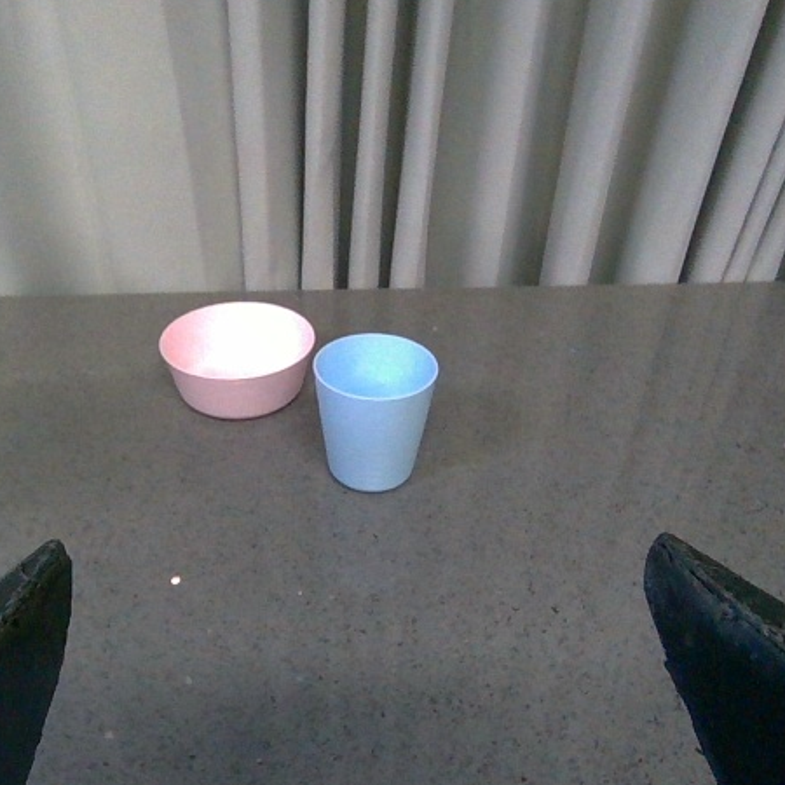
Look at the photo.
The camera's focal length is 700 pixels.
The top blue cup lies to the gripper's right.
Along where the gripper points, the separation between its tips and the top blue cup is 33.7 centimetres.
